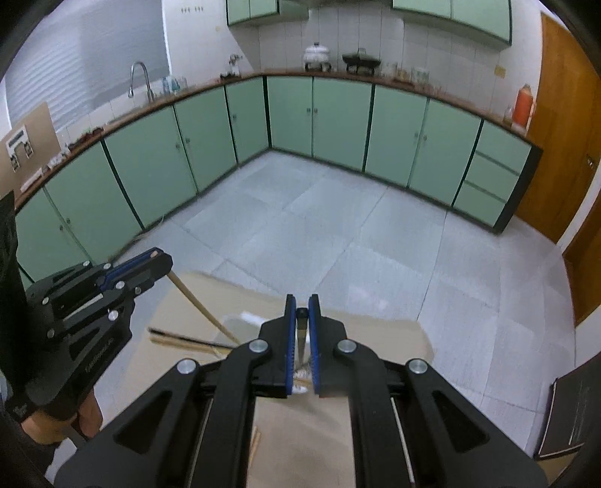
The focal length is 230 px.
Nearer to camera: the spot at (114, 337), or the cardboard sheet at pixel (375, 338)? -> That would be the spot at (114, 337).
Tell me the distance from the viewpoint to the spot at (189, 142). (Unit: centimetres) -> The camera is 129.9 cm from the spot at (189, 142).
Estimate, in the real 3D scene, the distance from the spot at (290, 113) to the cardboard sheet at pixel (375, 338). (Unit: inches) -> Around 71.4 in, point to point.
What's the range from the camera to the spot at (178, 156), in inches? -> Its depth is about 50.2 in.
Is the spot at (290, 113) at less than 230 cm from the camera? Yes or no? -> yes
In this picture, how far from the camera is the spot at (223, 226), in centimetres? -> The depth is 137.0 cm.
